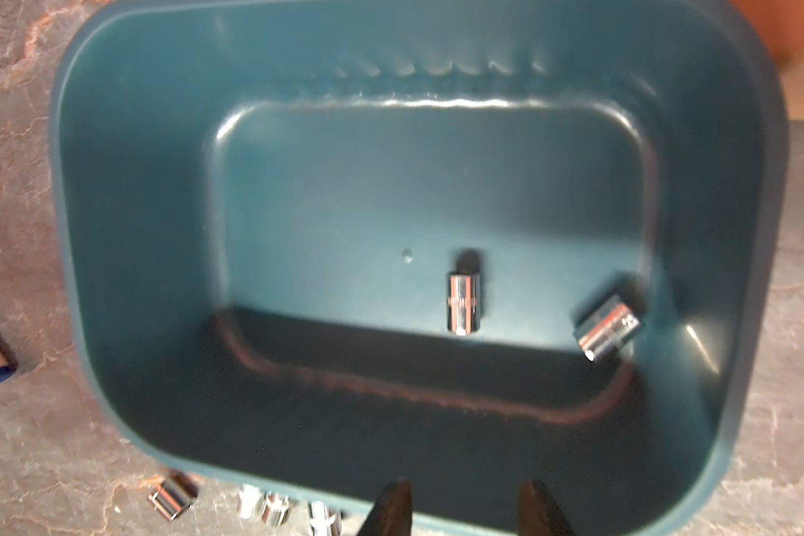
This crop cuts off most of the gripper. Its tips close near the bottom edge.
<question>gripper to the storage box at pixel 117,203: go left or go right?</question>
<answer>That's left.</answer>
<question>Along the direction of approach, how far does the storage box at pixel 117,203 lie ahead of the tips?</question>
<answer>The storage box at pixel 117,203 is 3.9 inches ahead.</answer>
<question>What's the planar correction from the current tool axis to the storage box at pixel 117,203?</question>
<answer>The gripper should go 5.9 inches left and 1.8 inches up.</answer>
